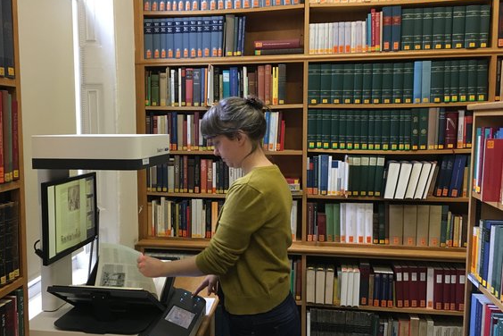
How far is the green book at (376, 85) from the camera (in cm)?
288.1
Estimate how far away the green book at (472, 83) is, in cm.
278.9
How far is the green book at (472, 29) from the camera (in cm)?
276.4
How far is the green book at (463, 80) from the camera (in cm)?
280.1
